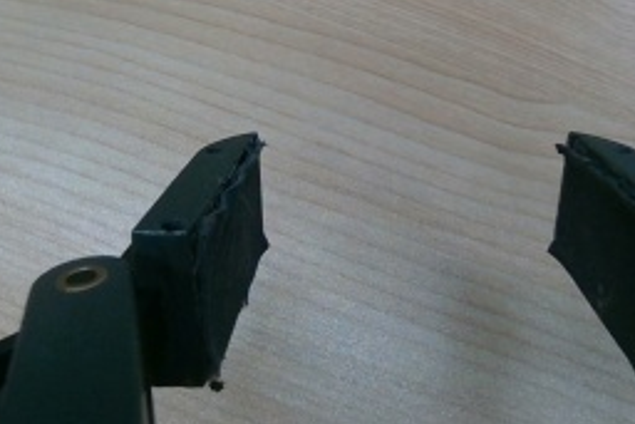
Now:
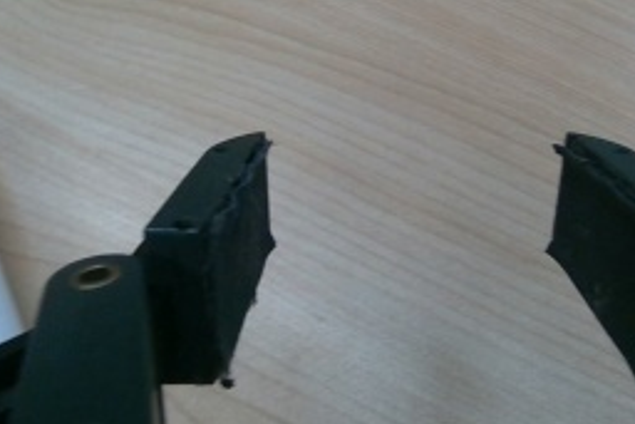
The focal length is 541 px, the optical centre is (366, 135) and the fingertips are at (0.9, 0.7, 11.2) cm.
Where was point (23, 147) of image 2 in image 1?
out of view
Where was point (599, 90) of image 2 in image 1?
[506, 19]
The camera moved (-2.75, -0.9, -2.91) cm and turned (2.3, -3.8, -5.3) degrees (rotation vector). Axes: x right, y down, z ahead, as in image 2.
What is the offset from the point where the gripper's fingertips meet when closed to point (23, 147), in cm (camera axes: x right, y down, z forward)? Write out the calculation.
Same point in image 1: out of view, so can't triangulate
Depth ~ 17.4 cm
Right of the camera = (x - centre x) * depth / focal length = (23 - 366) * 17.4 / 541 = -11.0 cm
Down from the camera = (y - centre y) * depth / focal length = (147 - 135) * 17.4 / 541 = 0.4 cm
From the fingertips = (right, down, depth) - fingertips = (-11.0, 0.4, 17.4) - (0.9, 0.7, 11.2) = (-11.9, -0.3, 6.2) cm
Between the fingers? no
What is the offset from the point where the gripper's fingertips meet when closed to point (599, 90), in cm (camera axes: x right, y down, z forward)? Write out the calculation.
Same point in image 1: (506, 19)
Lens distortion: small
With the camera's turn undone = (506, 19) rotated by (-2.3, 3.8, 5.3) degrees = (553, 55)
Shift in x = 553 - 599 = -46 px
Pixels from centre = 553 - 366 = 187 px
Depth = (focal length * move right - pixels from centre * move ahead) / shift = (541 * (-2.75) - 187 * (-2.91)) / (-46) = (-1487.75 - (-544.17)) / (-46) = -943.58 / (-46) = 20.5 cm
Right of the camera = (x - centre x) * depth / focal length = (599 - 366) * 20.5 / 541 = 8.8 cm
Down from the camera = (y - centre y) * depth / focal length = (90 - 135) * 20.5 / 541 = -1.7 cm
From the fingertips = (right, down, depth) - fingertips = (8.8, -1.7, 20.5) - (0.9, 0.7, 11.2) = (7.9, -2.4, 9.3) cm
Between the fingers? no
